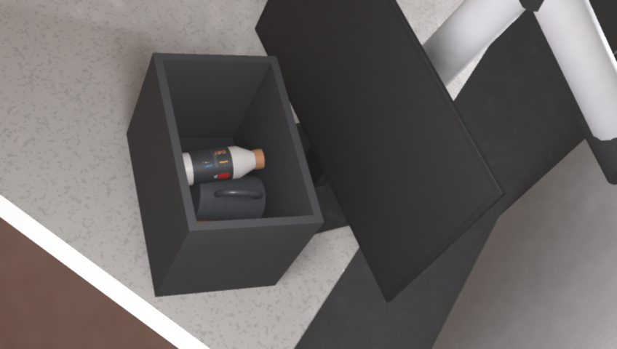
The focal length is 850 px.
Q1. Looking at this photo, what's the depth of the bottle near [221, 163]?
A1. 1.24 meters

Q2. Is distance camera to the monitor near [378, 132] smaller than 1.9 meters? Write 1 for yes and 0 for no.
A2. 1

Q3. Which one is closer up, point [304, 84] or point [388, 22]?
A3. Point [388, 22]

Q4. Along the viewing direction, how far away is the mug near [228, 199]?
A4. 1.29 meters

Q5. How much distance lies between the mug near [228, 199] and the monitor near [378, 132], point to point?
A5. 0.25 meters

